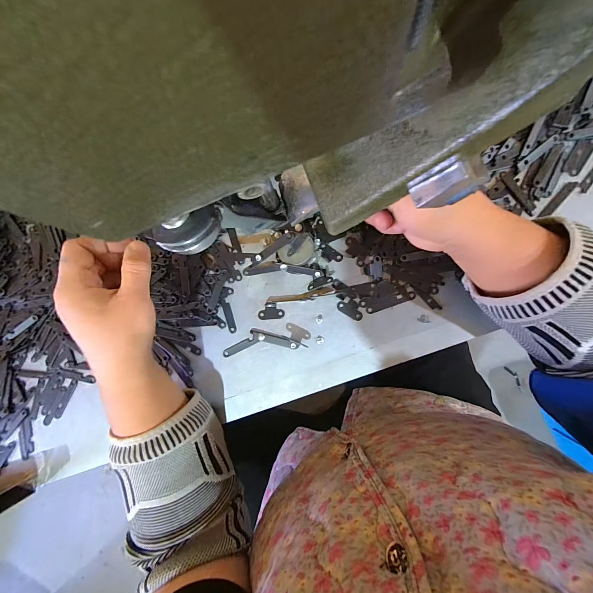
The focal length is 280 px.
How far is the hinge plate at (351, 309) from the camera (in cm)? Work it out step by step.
Endpoints: (337, 302), (362, 317)
Physical size ≈ 3.1 cm
Apparent size = sqrt((362 - 337)^2 + (317 - 302)^2) = 29 px
Distance = focal length * physical size / apparent size = 280 * 3.1 / 29 = 29.9 cm
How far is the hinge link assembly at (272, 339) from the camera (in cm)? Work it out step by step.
Endpoints: (226, 348), (310, 338)
Physical size ≈ 9.3 cm
Apparent size = sqrt((310 - 226)^2 + (348 - 338)^2) = 85 px
Distance = focal length * physical size / apparent size = 280 * 9.3 / 85 = 30.6 cm
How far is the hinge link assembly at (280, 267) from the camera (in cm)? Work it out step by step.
Endpoints: (243, 271), (332, 279)
Physical size ≈ 9.7 cm
Apparent size = sqrt((332 - 243)^2 + (279 - 271)^2) = 89 px
Distance = focal length * physical size / apparent size = 280 * 9.7 / 89 = 30.5 cm
